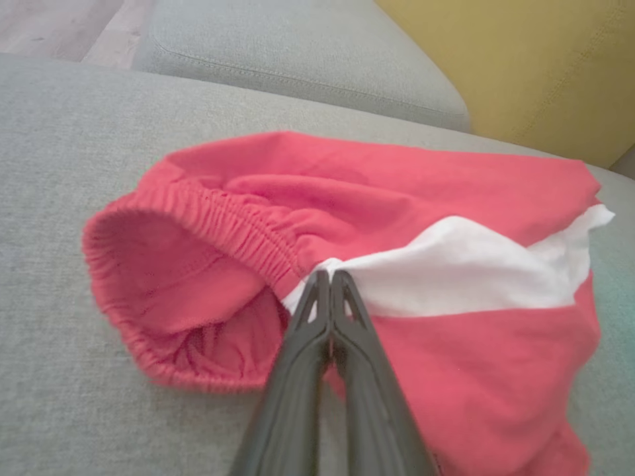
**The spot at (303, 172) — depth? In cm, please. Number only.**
13.8

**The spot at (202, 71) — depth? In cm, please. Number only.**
42.4

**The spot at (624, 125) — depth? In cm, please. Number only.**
54.3

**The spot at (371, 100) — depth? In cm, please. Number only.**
49.3

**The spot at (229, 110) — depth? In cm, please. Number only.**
27.0

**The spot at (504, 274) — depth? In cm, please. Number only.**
10.4

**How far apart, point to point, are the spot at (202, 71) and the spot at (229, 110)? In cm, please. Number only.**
20.3

